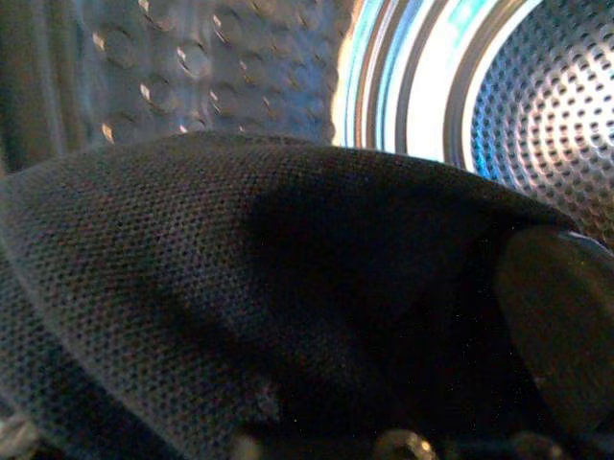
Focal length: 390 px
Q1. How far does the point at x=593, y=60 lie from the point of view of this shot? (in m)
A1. Roughly 0.375 meters

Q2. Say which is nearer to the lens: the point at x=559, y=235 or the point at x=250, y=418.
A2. The point at x=250, y=418

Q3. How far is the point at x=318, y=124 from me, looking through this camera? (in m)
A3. Roughly 0.449 meters

